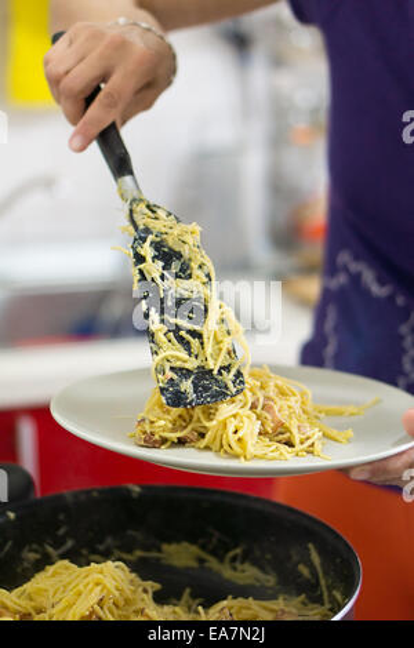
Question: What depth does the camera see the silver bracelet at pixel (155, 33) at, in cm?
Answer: The camera is 97.3 cm from the silver bracelet at pixel (155, 33).

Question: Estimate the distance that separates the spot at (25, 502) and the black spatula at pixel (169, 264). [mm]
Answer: roughly 197 mm

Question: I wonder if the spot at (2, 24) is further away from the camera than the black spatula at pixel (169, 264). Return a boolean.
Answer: True

